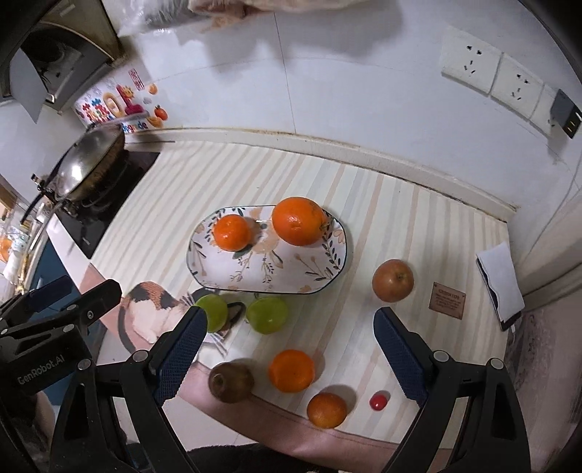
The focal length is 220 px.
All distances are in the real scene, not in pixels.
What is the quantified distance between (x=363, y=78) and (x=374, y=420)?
535mm

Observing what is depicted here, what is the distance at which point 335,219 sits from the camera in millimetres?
365

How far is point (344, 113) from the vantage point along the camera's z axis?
36.1 centimetres

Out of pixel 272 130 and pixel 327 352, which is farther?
pixel 272 130

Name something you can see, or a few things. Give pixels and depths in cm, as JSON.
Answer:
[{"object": "big orange", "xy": [299, 221], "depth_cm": 31.7}, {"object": "small red fruit", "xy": [378, 401], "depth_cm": 24.4}, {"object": "flowered plate", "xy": [291, 276], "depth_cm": 35.3}, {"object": "brown-red apple", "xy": [393, 281], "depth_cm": 27.9}, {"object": "tabletop", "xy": [418, 225], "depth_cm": 37.0}]

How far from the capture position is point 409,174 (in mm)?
403

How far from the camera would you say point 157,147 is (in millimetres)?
613

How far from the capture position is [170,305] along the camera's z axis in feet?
1.197

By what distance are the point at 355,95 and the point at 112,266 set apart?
64.4 centimetres

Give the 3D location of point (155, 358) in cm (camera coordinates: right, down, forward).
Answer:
(-5.1, 4.2, 6.6)

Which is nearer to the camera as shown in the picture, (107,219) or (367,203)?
(367,203)

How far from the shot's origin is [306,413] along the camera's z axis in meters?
0.262

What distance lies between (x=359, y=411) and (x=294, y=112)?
1.793 ft

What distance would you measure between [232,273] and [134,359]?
0.308m

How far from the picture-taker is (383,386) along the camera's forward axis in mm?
264

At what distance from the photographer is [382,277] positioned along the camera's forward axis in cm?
29.1

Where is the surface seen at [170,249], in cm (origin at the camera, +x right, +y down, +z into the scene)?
(-24.7, 0.5, 42.0)

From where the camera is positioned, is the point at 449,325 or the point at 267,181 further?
the point at 267,181
